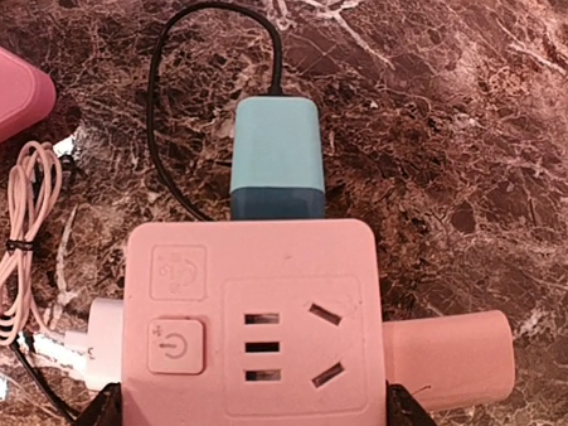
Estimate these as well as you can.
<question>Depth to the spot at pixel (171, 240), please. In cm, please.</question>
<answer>9.8 cm</answer>
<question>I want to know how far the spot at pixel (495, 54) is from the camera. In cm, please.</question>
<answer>23.5 cm</answer>
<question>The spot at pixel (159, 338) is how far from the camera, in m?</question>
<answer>0.088 m</answer>
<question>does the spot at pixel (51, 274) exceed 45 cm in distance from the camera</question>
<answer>no</answer>
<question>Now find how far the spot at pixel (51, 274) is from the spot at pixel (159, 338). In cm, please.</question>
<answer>14.5 cm</answer>
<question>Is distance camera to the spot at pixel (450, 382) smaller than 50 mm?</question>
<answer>no</answer>
